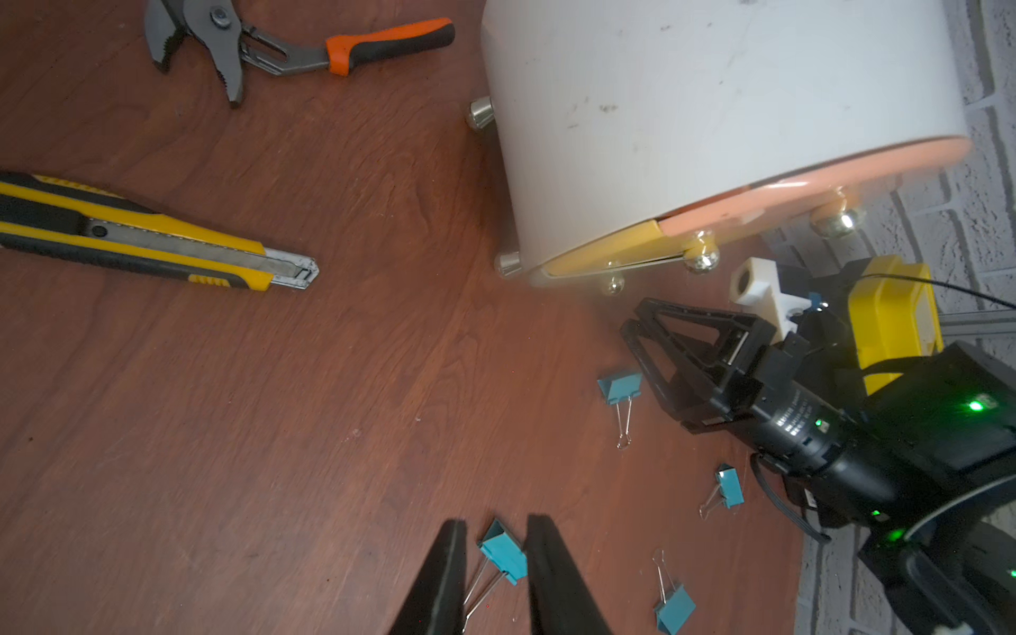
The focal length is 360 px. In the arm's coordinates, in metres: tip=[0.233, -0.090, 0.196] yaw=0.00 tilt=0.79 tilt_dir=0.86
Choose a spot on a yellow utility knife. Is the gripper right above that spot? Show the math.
Yellow utility knife: at (86, 230)
Spot straight below the gripper: (356, 426)
Offset right in the image ≈ -0.134 m
Offset up in the image ≈ 0.105 m
Image right, in the arm's axes = (cos(yaw), sin(yaw)) = (cos(0.00), sin(0.00)) = (1.000, 0.000)
Image up, in the arm's axes = (-sin(yaw), cos(yaw)) = (0.000, 1.000)
Move = offset right · image right + offset up · image up = -0.134 · (1.000, 0.000) + 0.105 · (0.000, 1.000) = (-0.134, 0.105) m
Target = tip + move = (0.233, -0.090) + (-0.134, 0.105) = (0.099, 0.015) m
Length of the move = √((-0.134)² + 0.105²) = 0.170 m
Lined up (within 0.02 m)? 0.170 ≥ 0.02, so no
